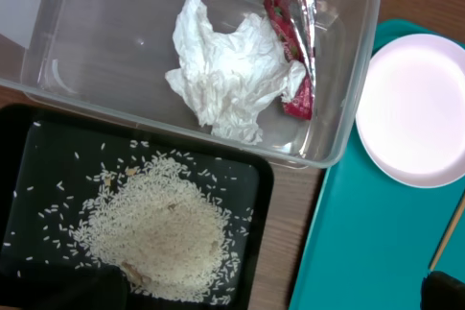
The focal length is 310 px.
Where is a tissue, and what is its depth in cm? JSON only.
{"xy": [237, 73], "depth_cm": 32.9}
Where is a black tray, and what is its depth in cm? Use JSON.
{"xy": [19, 166], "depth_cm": 31.9}
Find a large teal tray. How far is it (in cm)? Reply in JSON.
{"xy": [382, 219], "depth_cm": 39.1}
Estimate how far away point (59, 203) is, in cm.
32.6
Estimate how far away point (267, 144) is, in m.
0.36
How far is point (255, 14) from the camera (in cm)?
33.0
